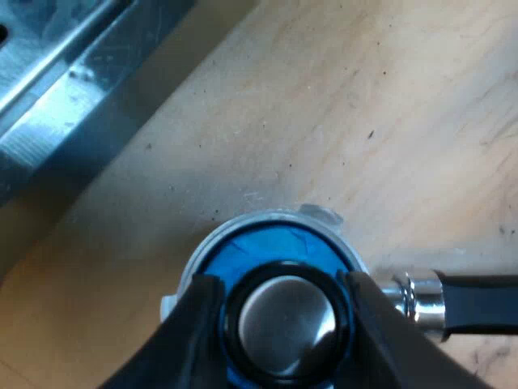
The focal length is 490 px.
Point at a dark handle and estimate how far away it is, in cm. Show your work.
Location: (479, 301)
Edges: (477, 333), (478, 276)
Span in the image = √((478 - 477)² + (333 - 276)²) = 57 px
Real span ≈ 1.8 cm
Depth = focal length · real span / span in the image = 490 · 1.8 / 57 = 15.5 cm
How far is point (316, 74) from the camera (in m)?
0.181
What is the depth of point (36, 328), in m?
0.155
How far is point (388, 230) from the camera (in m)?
0.183
